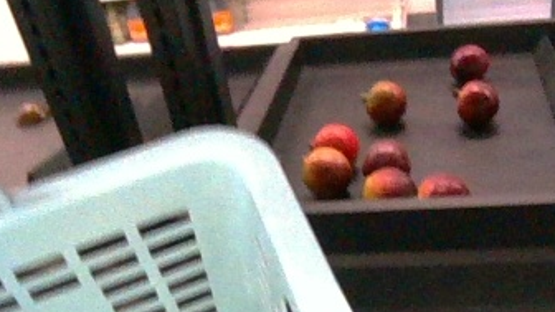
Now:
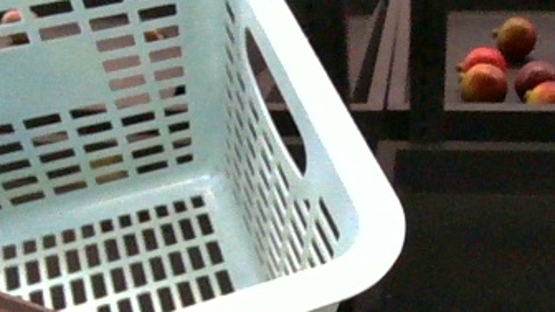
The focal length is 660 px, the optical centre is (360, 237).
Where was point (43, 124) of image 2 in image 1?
out of view
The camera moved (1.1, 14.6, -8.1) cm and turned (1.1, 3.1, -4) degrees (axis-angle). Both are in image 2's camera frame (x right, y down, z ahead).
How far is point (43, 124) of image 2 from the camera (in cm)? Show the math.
In image 1: out of view, so can't triangulate
Depth by eye: about 44.0 cm
